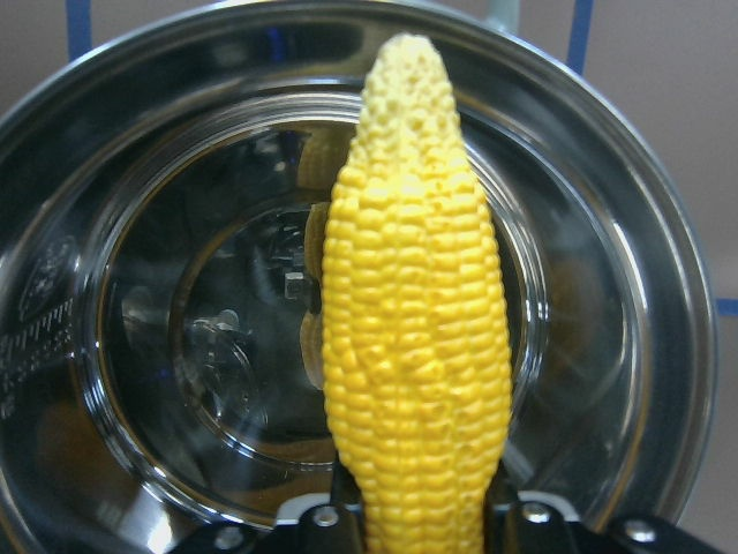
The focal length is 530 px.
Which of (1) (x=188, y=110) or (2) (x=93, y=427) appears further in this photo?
(2) (x=93, y=427)

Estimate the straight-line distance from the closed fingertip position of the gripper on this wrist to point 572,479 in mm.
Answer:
90

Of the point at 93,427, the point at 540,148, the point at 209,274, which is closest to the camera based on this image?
the point at 540,148

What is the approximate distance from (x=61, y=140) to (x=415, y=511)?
12.7cm

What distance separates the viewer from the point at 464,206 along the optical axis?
11.5 centimetres

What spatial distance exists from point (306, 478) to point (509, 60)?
0.716 ft

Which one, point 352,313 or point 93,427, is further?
point 93,427

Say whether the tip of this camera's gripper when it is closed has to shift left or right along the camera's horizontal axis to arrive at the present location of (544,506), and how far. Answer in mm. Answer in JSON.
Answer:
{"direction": "right", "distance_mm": 25}

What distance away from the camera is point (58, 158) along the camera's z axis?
14.0 cm

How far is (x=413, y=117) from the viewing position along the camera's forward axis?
11.6 centimetres

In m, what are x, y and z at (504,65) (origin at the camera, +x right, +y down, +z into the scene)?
(0.035, -0.056, 0.142)

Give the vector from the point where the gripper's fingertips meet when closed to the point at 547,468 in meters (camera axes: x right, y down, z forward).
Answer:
(0.062, 0.023, 0.067)

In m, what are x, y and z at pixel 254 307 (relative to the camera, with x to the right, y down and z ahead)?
(-0.058, 0.015, 0.258)

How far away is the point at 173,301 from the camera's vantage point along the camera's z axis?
0.239m

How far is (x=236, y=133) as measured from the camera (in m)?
0.174

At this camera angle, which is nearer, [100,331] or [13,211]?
[13,211]

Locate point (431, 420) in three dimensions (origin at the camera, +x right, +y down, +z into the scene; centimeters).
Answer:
(1.3, 3.2, 11.6)

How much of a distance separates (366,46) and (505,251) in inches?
4.39

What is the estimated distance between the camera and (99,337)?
0.214 meters

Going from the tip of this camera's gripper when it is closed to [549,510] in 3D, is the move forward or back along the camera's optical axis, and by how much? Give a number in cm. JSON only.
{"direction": "back", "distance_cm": 4.7}

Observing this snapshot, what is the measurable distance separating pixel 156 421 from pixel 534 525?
186mm

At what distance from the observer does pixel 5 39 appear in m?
0.231

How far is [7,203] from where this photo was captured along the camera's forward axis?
0.135 m

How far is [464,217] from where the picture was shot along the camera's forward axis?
0.115m

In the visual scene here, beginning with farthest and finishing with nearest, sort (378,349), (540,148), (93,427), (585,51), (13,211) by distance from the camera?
1. (585,51)
2. (93,427)
3. (540,148)
4. (13,211)
5. (378,349)

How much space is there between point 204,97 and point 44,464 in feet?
0.438

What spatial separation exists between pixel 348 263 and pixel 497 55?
0.071 metres
